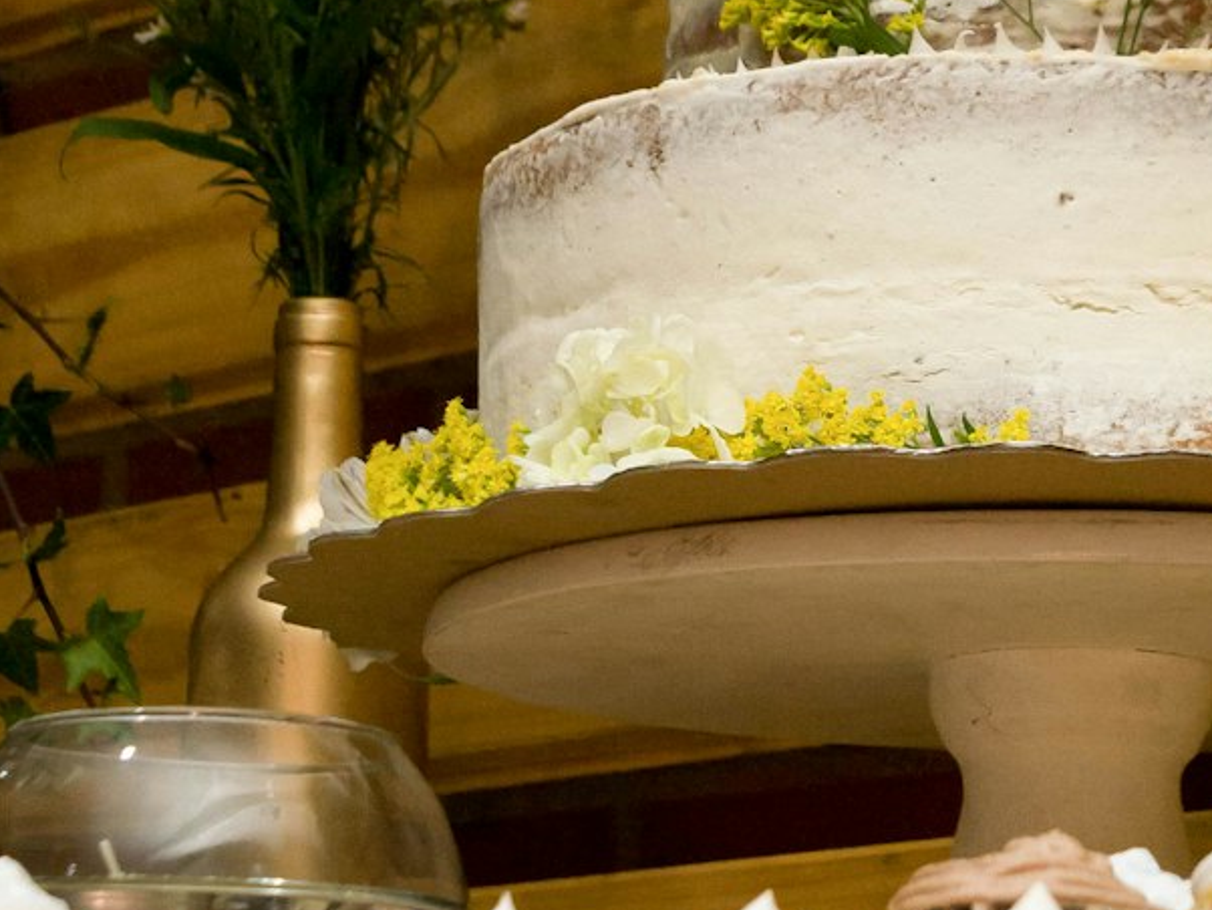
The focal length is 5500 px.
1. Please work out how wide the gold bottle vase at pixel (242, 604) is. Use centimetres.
5.7 cm
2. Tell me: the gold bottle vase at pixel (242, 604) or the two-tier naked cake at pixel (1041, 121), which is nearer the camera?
The two-tier naked cake
